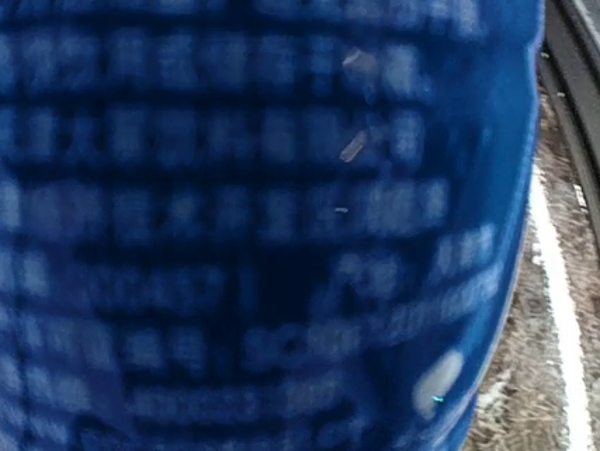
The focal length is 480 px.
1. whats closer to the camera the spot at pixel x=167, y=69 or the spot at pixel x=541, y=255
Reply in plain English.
The spot at pixel x=167, y=69, I think.
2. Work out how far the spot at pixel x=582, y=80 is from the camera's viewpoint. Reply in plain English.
Looks like 12 inches.
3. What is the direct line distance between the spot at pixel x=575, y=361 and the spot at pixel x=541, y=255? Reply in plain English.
I get 3 inches.
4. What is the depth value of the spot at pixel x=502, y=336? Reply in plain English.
Its depth is about 11 inches.
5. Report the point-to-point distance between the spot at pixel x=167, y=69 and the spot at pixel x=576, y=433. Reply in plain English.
I get 12 inches.
